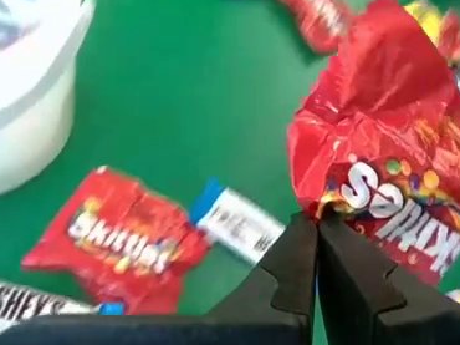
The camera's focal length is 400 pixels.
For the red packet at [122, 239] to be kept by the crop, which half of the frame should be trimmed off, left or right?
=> right
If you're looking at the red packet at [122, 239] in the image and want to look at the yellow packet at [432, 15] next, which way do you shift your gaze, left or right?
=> right
